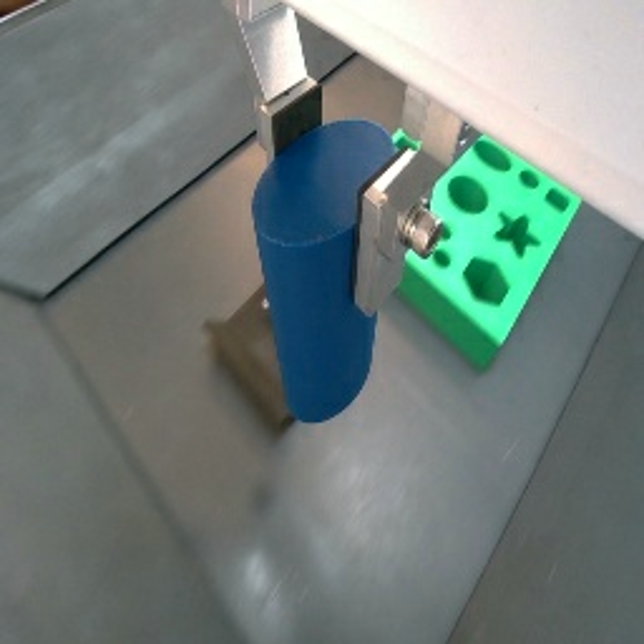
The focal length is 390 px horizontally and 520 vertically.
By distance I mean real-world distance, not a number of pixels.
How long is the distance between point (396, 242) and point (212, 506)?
33.1 centimetres

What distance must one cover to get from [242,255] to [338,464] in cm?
23.3

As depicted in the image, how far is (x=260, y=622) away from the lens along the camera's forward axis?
0.344 metres

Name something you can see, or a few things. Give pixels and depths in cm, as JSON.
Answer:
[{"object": "peg", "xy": [491, 252], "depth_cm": 45.8}]

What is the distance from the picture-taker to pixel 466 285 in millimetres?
479

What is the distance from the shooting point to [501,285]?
0.453 metres

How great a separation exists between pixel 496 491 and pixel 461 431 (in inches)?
2.18

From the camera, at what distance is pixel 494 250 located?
459 mm

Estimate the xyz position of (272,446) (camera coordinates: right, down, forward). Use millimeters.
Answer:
(-43, 97, 407)

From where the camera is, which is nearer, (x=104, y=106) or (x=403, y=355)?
(x=403, y=355)

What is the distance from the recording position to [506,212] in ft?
1.592

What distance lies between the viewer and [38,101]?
1.484 feet

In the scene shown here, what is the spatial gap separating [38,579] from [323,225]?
0.298m

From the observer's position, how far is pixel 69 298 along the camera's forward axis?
46.9cm

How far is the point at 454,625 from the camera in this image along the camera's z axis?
0.349 metres

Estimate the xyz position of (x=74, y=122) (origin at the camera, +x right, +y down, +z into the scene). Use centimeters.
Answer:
(-29.1, -18.2, 47.1)

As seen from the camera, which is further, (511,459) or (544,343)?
(544,343)

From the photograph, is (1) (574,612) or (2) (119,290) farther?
(2) (119,290)
